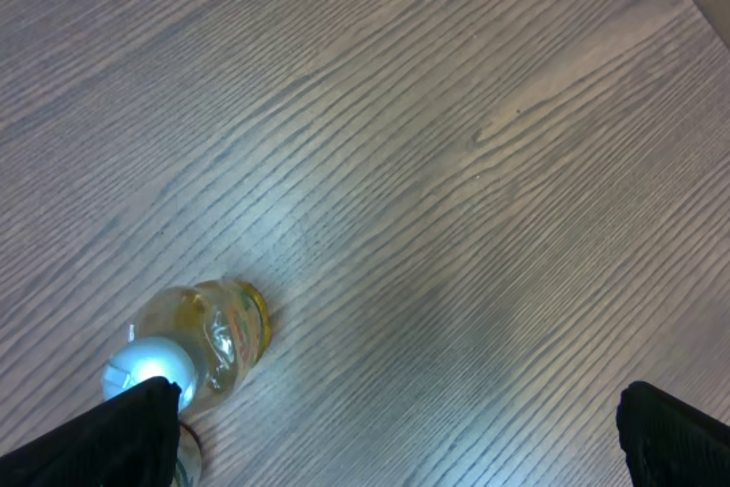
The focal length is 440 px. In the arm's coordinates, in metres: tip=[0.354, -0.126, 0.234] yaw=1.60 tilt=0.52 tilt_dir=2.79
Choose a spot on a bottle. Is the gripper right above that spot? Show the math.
Bottle: at (199, 330)
Going straight down, the gripper lands at: (344, 304)
Offset right in the picture ≈ -0.069 m
Offset up in the picture ≈ 0.001 m
Picture right, in the arm's axes = (cos(yaw), sin(yaw)) = (cos(1.60), sin(1.60)) = (-0.029, 1.000)
Picture up, in the arm's axes = (-sin(yaw), cos(yaw)) = (-1.000, -0.029)
Move = offset right · picture right + offset up · picture up = -0.069 · (-0.029, 1.000) + 0.001 · (-1.000, -0.029) = (0.001, -0.069) m
New position = tip + move = (0.354, -0.126) + (0.001, -0.069) = (0.355, -0.195) m
Distance to move = √(0.001² + (-0.069)²) = 0.069 m
Lined up (within 0.02 m)? 0.069 ≥ 0.02, so no
